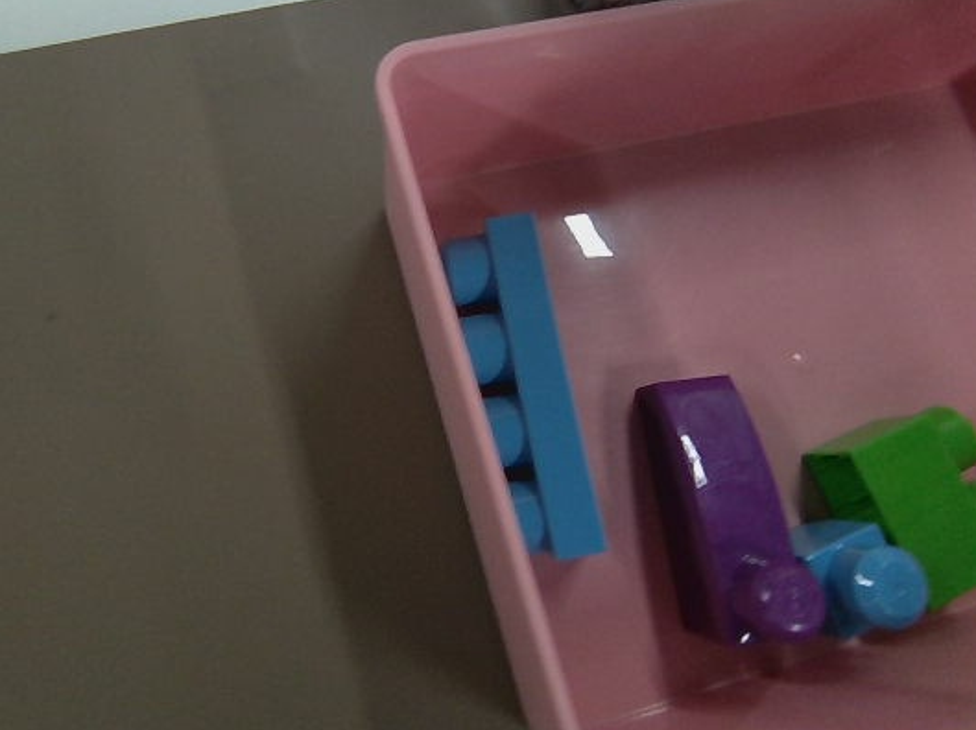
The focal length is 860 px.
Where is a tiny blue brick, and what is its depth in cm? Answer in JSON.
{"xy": [877, 585], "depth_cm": 29.2}
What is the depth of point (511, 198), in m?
0.364
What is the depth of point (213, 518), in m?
0.320
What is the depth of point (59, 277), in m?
0.337
